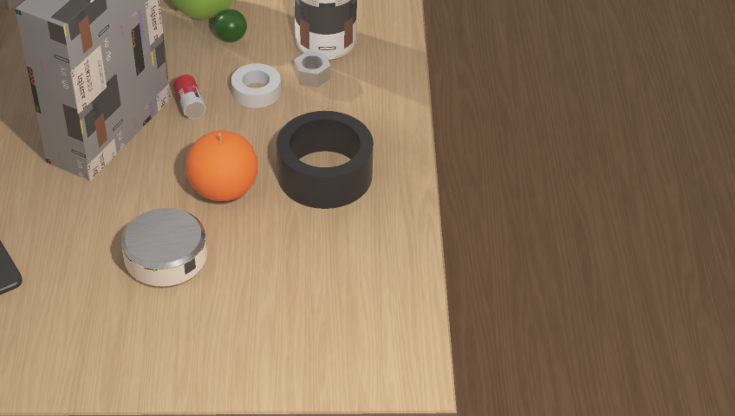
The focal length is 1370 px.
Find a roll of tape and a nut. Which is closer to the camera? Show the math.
Roll of tape: at (324, 179), depth ≈ 143.9 cm
Nut: at (312, 68), depth ≈ 163.2 cm
Compare the depths: 143.9 < 163.2
Answer: roll of tape
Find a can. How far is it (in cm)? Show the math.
Position in the image: (164, 247)
Endpoints: (123, 253), (206, 241)
Apparent size = √((206 − 123)² + (253 − 241)²) = 84 px
Physical size ≈ 8.3 cm
Distance = focal length × physical size ÷ apparent size = 1370 × 8.3 ÷ 84 = 135.4 cm
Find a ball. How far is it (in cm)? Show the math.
Position in the image: (230, 25)
Endpoints: (219, 37), (241, 14)
Apparent size = √((241 − 219)² + (37 − 14)²) = 32 px
Physical size ≈ 3.8 cm
Distance = focal length × physical size ÷ apparent size = 1370 × 3.8 ÷ 32 = 162.7 cm
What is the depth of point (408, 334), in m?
1.352
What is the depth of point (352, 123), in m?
1.495
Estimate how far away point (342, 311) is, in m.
1.370
